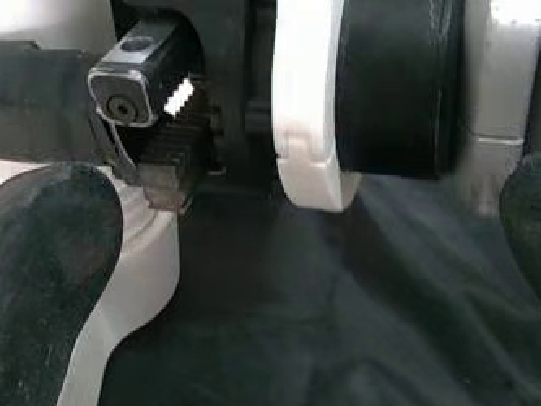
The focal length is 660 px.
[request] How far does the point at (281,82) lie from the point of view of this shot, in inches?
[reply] Maybe 4 in.
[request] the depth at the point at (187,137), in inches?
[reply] Estimated at 5 in.
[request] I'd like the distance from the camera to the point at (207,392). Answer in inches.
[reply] About 7 in.
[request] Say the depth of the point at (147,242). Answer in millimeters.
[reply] The point at (147,242) sits about 169 mm away.
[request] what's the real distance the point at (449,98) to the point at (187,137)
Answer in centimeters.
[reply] 5 cm
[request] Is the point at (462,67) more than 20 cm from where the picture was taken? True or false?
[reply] false
